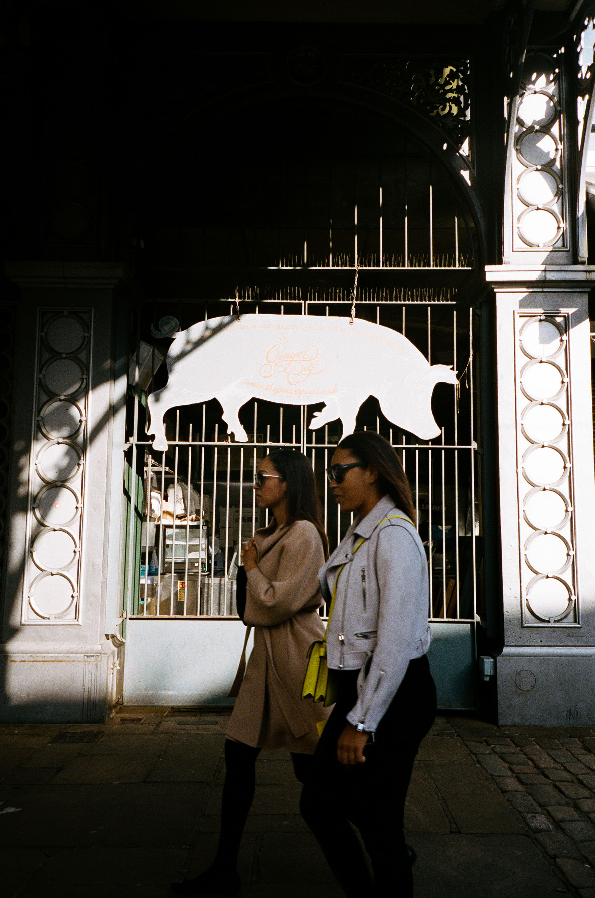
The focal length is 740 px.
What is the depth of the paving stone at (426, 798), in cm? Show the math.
Opposite edges: (417, 762), (417, 832)
Actual size ≈ 36.3 cm
Apparent size = 832 − 762 = 70 px
Depth = focal length × actual size ÷ apparent size = 740 × 36.3 ÷ 70 = 383.7 cm
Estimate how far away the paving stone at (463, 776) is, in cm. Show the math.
Opposite edges: (423, 762), (494, 791)
Actual size ≈ 44.8 cm
Apparent size = √((494 − 423)² + (791 − 762)²) = 77 px
Depth = focal length × actual size ÷ apparent size = 740 × 44.8 ÷ 77 = 430.5 cm
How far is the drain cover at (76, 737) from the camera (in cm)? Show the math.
Opposite edges: (52, 737), (102, 736)
Actual size ≈ 35.3 cm
Apparent size = √((102 − 52)² + (737 − 736)²) = 50 px
Depth = focal length × actual size ÷ apparent size = 740 × 35.3 ÷ 50 = 522.4 cm
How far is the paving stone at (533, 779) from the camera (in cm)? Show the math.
Opposite edges: (519, 779), (548, 779)
Actual size ≈ 17.2 cm
Apparent size = 548 − 519 = 29 px
Depth = focal length × actual size ÷ apparent size = 740 × 17.2 ÷ 29 = 438.9 cm
